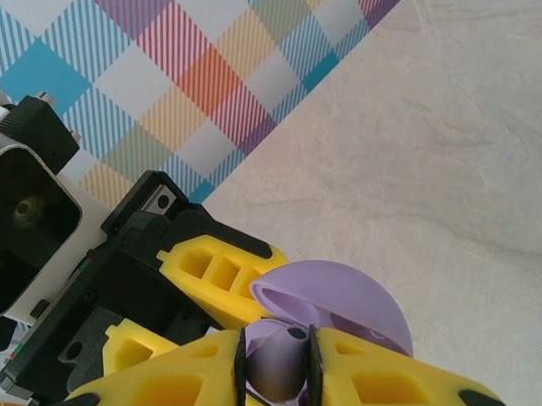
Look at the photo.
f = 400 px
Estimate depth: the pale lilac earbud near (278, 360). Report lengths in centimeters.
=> about 8.4 cm
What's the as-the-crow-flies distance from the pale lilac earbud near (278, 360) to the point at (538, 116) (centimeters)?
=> about 49.4 cm
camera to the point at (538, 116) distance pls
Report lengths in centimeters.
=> about 44.9 cm
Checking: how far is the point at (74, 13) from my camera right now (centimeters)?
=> about 52.3 cm
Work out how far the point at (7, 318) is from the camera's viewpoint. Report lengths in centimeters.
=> about 22.8 cm
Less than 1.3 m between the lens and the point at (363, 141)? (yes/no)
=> yes
